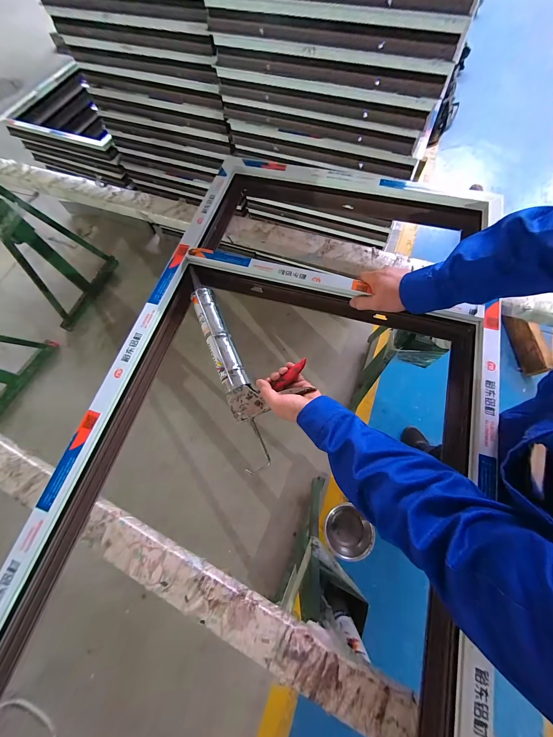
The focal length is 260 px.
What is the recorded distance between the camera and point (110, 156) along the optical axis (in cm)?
132.6

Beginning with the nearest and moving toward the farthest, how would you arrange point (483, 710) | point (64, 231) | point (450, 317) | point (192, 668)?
point (483, 710) → point (450, 317) → point (192, 668) → point (64, 231)

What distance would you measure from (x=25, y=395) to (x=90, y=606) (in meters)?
1.053

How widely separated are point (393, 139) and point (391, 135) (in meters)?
0.011

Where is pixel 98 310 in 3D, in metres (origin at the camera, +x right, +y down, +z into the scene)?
(-1.146, -0.371, 1.683)

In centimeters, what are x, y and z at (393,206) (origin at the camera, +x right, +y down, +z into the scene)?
(29.1, -40.3, 64.9)

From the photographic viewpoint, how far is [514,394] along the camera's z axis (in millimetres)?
1289

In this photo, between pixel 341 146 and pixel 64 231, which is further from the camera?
pixel 64 231

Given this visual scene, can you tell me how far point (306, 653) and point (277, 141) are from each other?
133.1 centimetres

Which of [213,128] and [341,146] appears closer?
[341,146]

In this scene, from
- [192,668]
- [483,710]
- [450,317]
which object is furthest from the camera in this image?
[192,668]

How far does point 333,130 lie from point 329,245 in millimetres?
493

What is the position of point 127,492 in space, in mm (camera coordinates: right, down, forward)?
(-614, 508, 1073)

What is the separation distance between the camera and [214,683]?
91.8cm

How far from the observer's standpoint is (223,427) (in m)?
1.341

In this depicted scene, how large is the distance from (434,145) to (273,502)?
275.7 cm

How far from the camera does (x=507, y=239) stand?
34.1cm

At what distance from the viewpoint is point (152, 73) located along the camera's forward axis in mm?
958

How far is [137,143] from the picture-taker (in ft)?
3.999

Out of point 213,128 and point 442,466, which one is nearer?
point 442,466

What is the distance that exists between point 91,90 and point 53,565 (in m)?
1.706

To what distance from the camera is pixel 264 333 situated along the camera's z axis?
146.6 cm

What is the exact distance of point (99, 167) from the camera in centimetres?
141.0
